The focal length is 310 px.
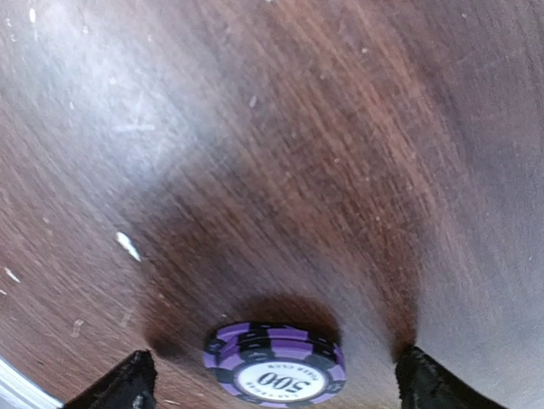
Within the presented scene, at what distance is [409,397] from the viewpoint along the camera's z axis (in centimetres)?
7.9

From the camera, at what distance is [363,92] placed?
0.173 feet

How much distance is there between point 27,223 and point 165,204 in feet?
0.167

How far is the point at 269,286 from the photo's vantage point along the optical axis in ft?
0.251

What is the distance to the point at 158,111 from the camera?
0.056m

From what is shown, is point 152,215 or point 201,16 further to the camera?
point 152,215

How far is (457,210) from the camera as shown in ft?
0.207

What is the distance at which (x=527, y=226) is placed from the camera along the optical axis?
6.4 cm

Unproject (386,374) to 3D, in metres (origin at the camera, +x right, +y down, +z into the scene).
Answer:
(0.043, 0.063, 0.097)

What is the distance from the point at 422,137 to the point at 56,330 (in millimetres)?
144

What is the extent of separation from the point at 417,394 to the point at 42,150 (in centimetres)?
12.6

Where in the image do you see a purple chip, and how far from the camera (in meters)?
(275, 362), 0.078 meters

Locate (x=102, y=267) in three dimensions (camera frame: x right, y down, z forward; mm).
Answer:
(-49, 18, 77)

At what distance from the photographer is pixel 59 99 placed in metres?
0.055

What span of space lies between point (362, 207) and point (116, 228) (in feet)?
0.195

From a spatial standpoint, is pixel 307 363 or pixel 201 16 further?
pixel 307 363

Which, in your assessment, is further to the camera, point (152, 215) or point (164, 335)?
point (164, 335)

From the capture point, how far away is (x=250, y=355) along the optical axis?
0.078m
